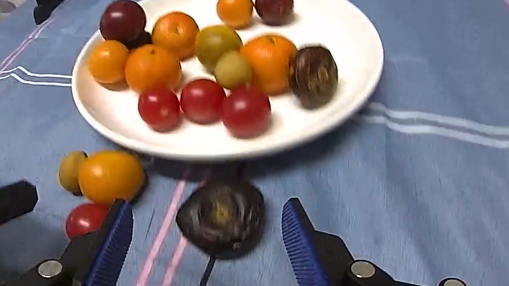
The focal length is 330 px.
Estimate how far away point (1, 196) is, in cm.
13.5
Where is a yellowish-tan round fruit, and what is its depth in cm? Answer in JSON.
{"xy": [68, 171], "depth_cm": 20.4}
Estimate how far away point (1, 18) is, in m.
1.095
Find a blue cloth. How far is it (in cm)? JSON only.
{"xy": [484, 167], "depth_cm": 16.0}
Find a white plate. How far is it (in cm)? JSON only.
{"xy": [326, 19], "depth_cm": 28.8}
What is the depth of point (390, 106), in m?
0.216
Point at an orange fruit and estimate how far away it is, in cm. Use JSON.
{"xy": [270, 53], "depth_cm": 22.3}
